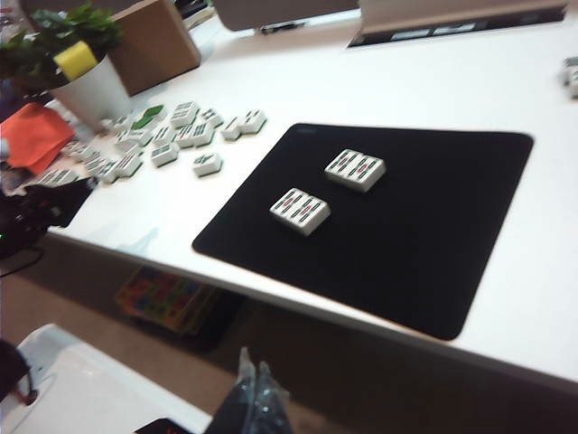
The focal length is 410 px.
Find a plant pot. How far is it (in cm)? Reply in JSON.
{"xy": [97, 97], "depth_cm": 93.6}
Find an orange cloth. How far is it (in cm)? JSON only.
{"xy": [37, 133], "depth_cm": 93.7}
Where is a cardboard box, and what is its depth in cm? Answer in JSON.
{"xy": [157, 50], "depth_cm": 103.6}
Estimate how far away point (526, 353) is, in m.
0.33
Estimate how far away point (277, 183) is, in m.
0.60
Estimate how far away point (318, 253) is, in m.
0.47
